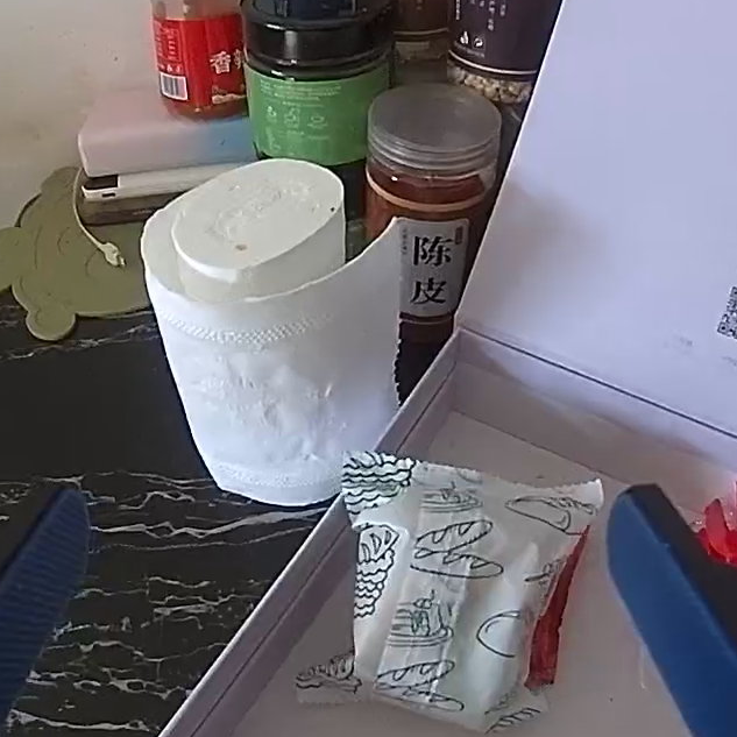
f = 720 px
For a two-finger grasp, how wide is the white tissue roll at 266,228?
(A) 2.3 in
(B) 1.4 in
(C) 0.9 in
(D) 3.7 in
(A) 2.3 in
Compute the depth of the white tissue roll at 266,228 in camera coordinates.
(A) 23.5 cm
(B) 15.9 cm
(A) 23.5 cm
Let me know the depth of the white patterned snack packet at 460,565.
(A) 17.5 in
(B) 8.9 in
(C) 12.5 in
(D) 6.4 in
(B) 8.9 in
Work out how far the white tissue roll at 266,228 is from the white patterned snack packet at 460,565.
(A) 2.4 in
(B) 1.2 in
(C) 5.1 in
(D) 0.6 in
(C) 5.1 in
